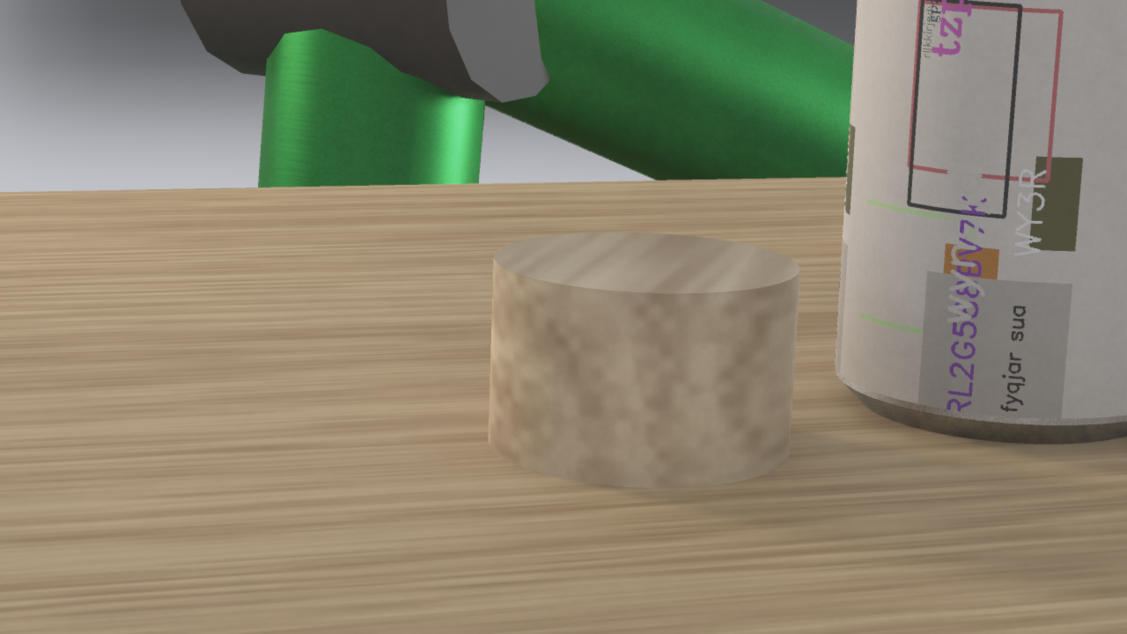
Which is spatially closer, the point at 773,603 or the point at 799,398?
the point at 773,603

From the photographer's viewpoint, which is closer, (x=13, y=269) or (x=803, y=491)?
(x=803, y=491)

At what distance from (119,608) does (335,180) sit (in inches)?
15.54

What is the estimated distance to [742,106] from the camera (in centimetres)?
70.0

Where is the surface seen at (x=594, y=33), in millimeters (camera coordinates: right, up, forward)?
(9, 81, 675)

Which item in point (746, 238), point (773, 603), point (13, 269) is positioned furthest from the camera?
point (746, 238)

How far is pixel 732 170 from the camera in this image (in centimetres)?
71.2

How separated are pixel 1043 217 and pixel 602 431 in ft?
0.24

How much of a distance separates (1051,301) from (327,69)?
347 millimetres

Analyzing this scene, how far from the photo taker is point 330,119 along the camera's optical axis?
0.65m

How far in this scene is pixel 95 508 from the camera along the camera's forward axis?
303mm

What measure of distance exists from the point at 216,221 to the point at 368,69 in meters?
0.16

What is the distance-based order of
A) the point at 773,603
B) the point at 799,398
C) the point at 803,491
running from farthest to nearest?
1. the point at 799,398
2. the point at 803,491
3. the point at 773,603

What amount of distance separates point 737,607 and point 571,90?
420 millimetres

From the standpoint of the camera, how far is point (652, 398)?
31.8 cm

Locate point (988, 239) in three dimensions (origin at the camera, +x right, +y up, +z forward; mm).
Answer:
(61, 11, 340)

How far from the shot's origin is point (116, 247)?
1.535 ft

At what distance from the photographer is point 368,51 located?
64.9 centimetres

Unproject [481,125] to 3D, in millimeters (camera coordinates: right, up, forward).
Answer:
(-23, 55, 676)

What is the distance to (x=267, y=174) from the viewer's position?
67.2 cm

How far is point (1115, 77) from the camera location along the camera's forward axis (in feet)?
1.10

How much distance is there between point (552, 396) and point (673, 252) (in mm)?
34
